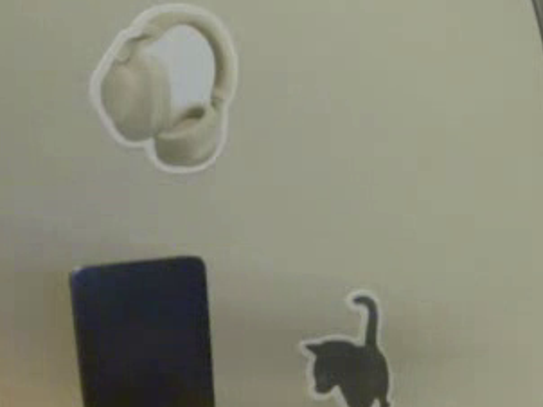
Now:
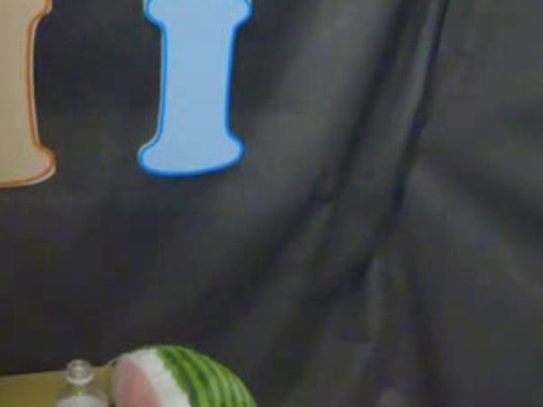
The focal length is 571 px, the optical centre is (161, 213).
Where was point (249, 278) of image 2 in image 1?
out of view
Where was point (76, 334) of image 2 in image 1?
out of view
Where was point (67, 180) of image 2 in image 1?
hidden
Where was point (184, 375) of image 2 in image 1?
out of view
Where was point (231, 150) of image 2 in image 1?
out of view
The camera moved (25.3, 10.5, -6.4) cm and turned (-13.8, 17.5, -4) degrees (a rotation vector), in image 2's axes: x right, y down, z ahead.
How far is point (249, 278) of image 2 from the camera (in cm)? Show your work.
Match in image 1: out of view, so can't triangulate
Depth: about 80.9 cm
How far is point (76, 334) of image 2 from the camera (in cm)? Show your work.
Match in image 1: out of view, so can't triangulate
Depth: about 76.1 cm
